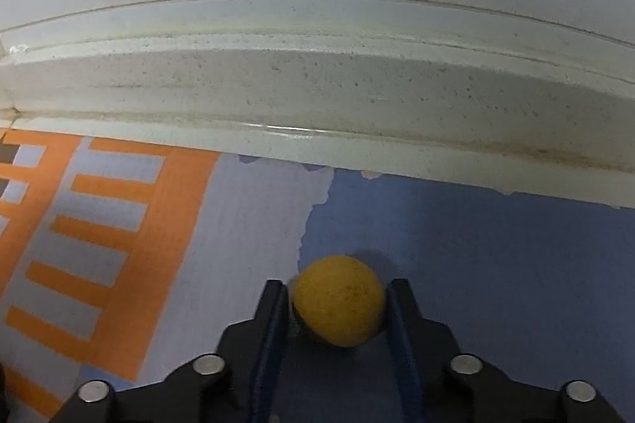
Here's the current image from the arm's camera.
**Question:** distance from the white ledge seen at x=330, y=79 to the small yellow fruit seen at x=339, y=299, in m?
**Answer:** 0.095 m

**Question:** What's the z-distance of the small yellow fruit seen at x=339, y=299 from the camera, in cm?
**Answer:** 10.7 cm

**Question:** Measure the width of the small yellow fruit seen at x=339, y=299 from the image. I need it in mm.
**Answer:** 28 mm

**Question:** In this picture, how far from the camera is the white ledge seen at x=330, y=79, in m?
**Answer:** 0.163 m

